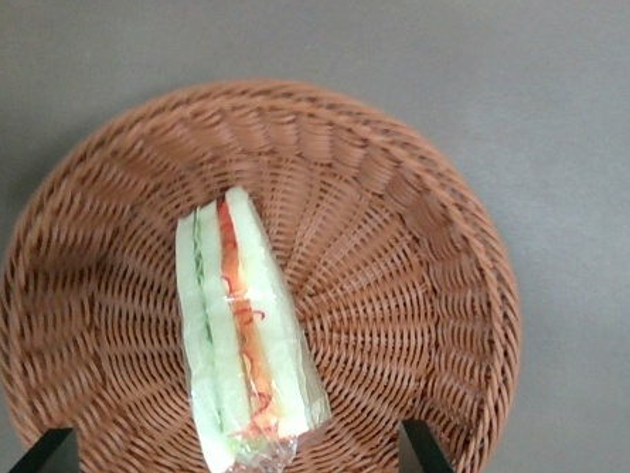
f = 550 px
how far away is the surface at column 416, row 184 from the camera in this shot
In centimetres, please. 30.3
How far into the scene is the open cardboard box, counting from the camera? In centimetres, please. can't see any open cardboard box
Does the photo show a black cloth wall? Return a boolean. false
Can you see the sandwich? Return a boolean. true
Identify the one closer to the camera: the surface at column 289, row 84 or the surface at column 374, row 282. surface at column 289, row 84
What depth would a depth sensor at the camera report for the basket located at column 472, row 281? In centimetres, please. 31.0
